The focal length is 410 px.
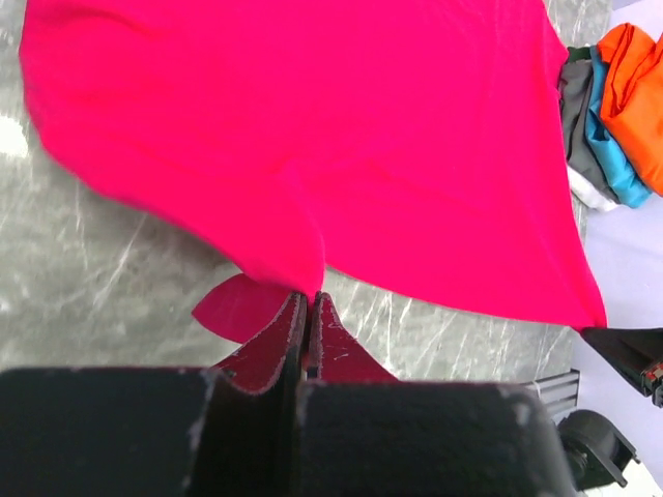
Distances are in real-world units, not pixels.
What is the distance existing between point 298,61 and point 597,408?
2.660 ft

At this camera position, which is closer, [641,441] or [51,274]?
[51,274]

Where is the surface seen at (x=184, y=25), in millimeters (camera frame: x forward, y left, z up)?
(260, 94, 147)

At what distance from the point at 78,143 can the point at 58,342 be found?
121 mm

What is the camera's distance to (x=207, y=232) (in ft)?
0.851

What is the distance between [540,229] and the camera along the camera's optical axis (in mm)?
508

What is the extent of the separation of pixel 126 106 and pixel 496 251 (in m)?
0.413

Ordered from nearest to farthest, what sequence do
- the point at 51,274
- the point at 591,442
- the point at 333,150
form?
1. the point at 51,274
2. the point at 333,150
3. the point at 591,442

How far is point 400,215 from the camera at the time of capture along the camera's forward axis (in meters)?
0.403

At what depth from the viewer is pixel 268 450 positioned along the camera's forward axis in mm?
58

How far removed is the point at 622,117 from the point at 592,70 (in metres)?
0.107

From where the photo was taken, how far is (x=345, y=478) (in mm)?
29

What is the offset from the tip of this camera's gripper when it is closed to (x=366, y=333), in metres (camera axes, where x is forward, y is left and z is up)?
(0.262, -0.043, -0.066)

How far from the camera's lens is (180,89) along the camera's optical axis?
26.6 centimetres

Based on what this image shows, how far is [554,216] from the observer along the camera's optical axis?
0.520 meters

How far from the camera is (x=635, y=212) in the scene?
0.721m

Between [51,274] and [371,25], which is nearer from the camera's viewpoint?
[51,274]

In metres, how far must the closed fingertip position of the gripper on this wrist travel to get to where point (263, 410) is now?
0.102

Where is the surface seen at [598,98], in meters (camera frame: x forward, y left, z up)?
(0.577, -0.386, 0.219)

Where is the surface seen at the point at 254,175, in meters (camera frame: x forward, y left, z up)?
(0.297, 0.055, 0.055)

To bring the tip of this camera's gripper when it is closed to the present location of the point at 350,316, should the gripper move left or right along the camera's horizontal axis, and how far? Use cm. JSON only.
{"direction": "right", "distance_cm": 2.6}

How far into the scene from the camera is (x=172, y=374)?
1.33 inches

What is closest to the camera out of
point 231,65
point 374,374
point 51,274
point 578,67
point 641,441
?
point 374,374

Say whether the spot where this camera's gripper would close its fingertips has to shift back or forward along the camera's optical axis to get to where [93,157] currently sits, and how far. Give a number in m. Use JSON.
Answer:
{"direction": "forward", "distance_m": 0.086}

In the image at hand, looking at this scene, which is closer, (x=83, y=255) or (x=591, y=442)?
(x=83, y=255)

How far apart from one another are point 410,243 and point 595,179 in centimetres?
41.3

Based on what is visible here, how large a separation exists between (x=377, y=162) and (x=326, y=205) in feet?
0.230
